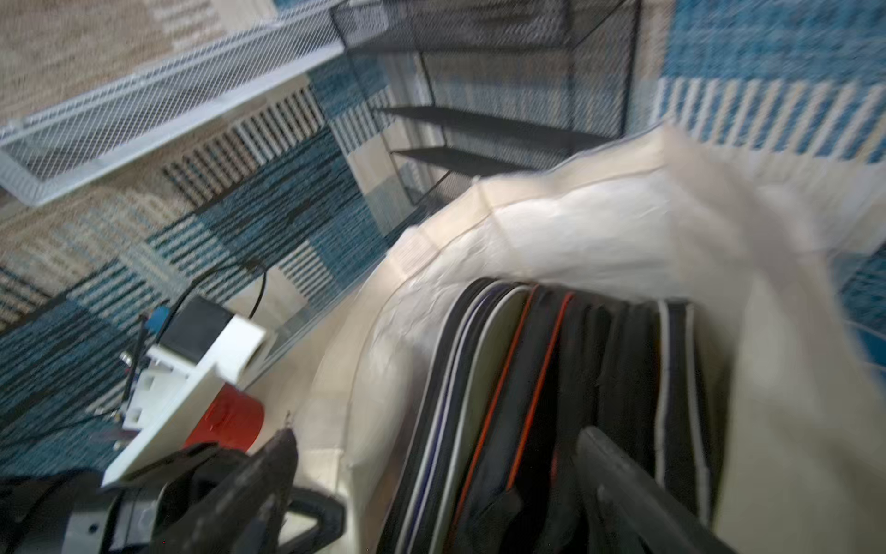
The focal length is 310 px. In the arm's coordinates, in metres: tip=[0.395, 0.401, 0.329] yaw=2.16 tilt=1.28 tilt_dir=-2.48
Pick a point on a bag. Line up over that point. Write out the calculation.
Bag: at (503, 385)
Spot straight below the gripper: (495, 534)
Error right in the image ≈ 0.017 m
Error up in the image ≈ 0.083 m
Image right, in the arm's axes = (cos(yaw), sin(yaw)) = (cos(2.16), sin(2.16)) = (-0.556, 0.831)
Image up, in the arm's axes = (-sin(yaw), cos(yaw)) = (-0.831, -0.556)
Move = error right × image right + error up × image up = 0.017 × (-0.556, 0.831) + 0.083 × (-0.831, -0.556) = (-0.078, -0.032) m
Goal = tip + move = (0.395, 0.401) + (-0.078, -0.032) = (0.317, 0.369) m
Length of the move = √((-0.078)² + (-0.032)²) = 0.084 m
Lined up already (within 0.02 m)? 0.084 ≥ 0.02, so no
